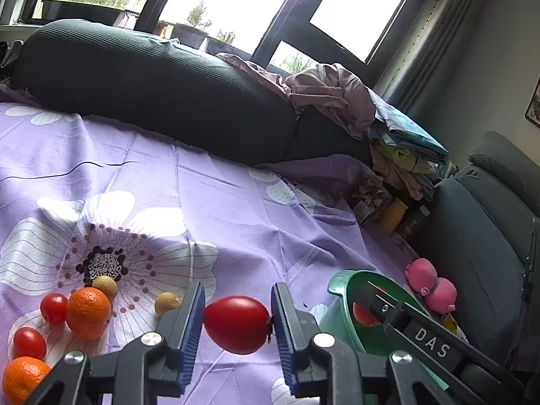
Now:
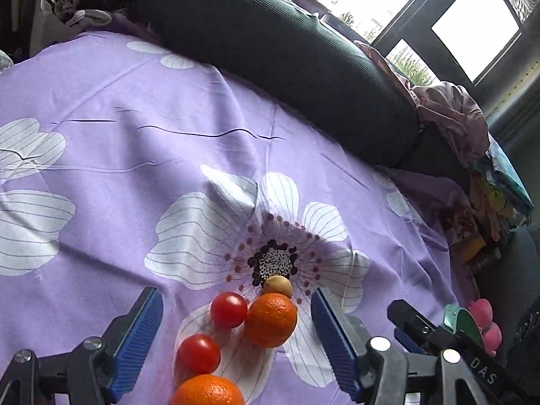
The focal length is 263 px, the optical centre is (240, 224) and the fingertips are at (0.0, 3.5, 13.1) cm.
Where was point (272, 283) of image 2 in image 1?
[94, 282]
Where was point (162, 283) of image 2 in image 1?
out of view
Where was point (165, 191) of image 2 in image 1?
[10, 223]
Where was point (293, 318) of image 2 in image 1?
[103, 308]
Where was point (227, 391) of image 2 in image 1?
[35, 368]
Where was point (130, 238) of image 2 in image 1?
out of view
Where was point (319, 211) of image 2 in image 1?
[155, 214]
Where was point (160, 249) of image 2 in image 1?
[0, 264]
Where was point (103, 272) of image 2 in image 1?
out of view
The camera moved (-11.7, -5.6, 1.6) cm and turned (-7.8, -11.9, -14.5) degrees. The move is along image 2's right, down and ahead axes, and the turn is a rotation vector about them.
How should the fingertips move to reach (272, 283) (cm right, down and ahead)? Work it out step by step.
Match in image 1: (94, 282)
Lens distortion: too large to triangulate
Depth ≈ 21.4 cm
Right of the camera = (x - centre x) * depth / focal length = (272 - 240) * 21.4 / 263 = 2.6 cm
Down from the camera = (y - centre y) * depth / focal length = (283 - 224) * 21.4 / 263 = 4.8 cm
From the fingertips = (right, down, depth) - fingertips = (2.6, 4.8, 21.4) - (0.0, 3.5, 13.1) = (2.6, 1.3, 8.3) cm
Between the fingers? no
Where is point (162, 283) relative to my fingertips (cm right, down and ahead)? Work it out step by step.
Match in image 1: out of view, so can't triangulate
Depth ≈ 15.7 cm
Right of the camera ≈ -4.9 cm
Down from the camera ≈ 3.7 cm
From the fingertips = (right, down, depth) - fingertips = (-4.9, 3.7, 15.7) - (0.0, 3.5, 13.1) = (-4.9, 0.2, 2.6) cm
Between the fingers? no
